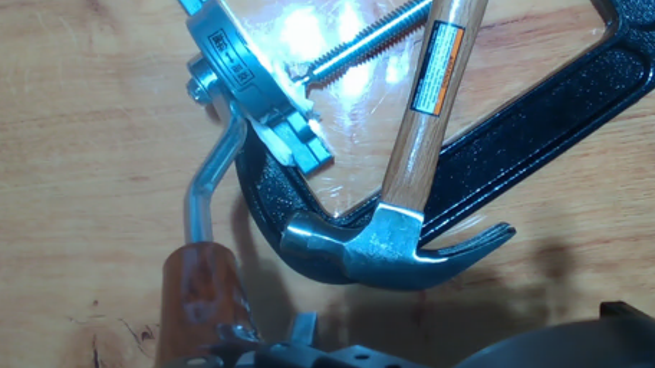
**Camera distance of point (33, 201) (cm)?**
43.4 centimeters

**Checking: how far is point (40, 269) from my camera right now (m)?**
0.437 meters

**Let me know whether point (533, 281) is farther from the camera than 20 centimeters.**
Yep

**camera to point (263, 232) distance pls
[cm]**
42.1 centimeters

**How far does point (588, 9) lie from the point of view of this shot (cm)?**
41.7 centimeters

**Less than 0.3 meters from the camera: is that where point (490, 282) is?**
Nope

